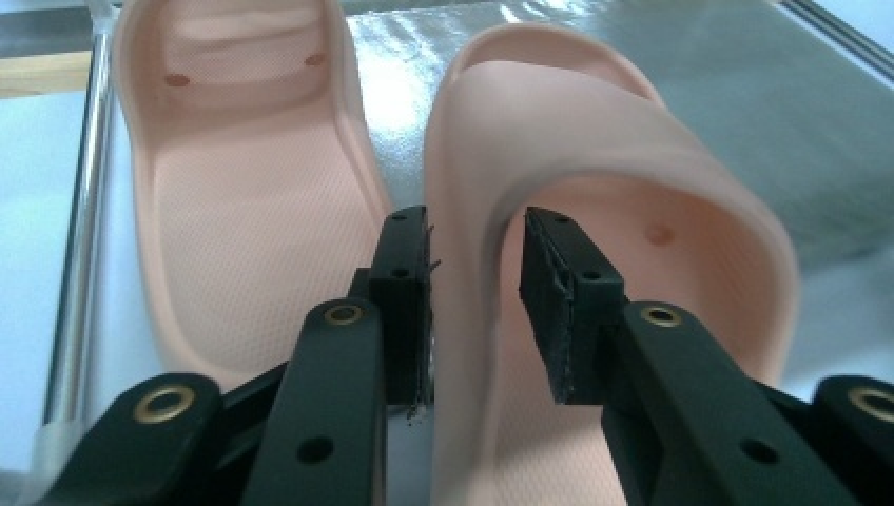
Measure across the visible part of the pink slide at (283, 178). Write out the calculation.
True span ≈ 8.4 cm
Opposite edges: (136, 200), (374, 166)
Span in the image = √((374 − 136)² + (200 − 166)²) = 240 px
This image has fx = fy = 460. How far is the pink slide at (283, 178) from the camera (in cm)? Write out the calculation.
Depth = focal length × true span / span in the image = 460 × 8.4 / 240 = 16.1 cm
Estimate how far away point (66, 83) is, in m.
0.233
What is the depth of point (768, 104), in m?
0.270
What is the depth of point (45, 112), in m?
0.220
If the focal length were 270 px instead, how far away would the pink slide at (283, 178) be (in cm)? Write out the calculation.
Depth = focal length × true span / span in the image = 270 × 8.4 / 240 = 9.4 cm
